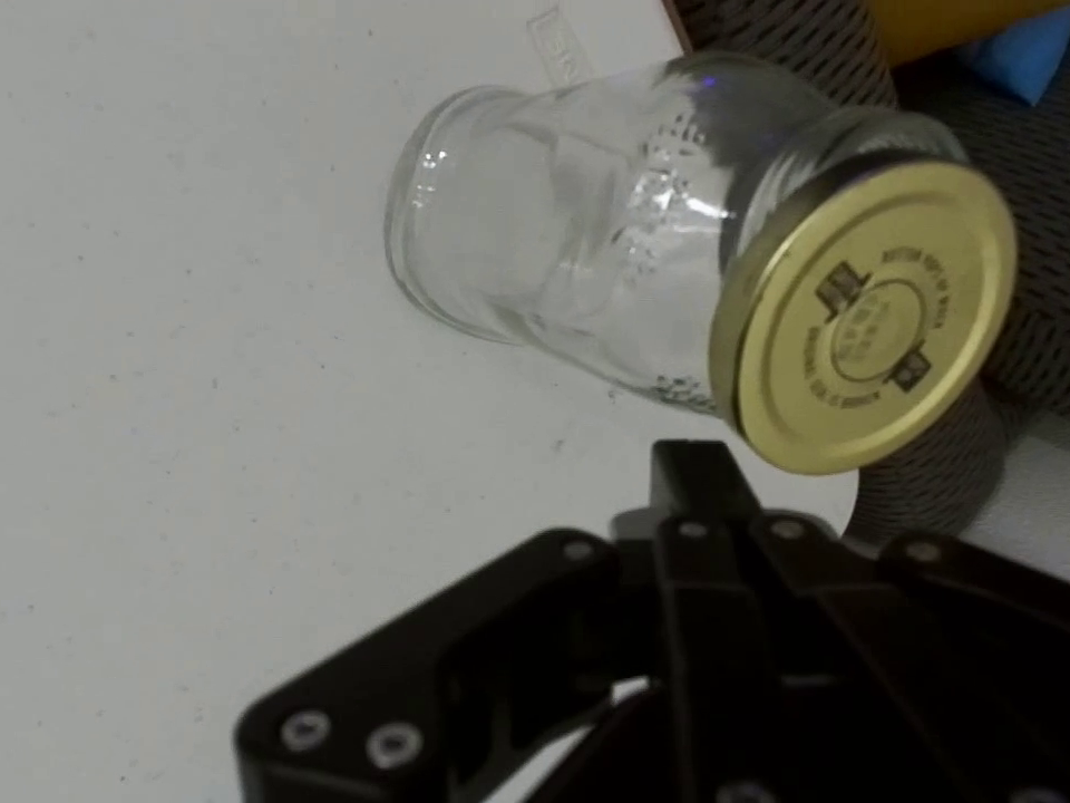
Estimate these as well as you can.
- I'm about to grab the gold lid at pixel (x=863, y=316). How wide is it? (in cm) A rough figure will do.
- 7cm.
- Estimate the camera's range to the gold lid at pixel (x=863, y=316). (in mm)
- 155mm.
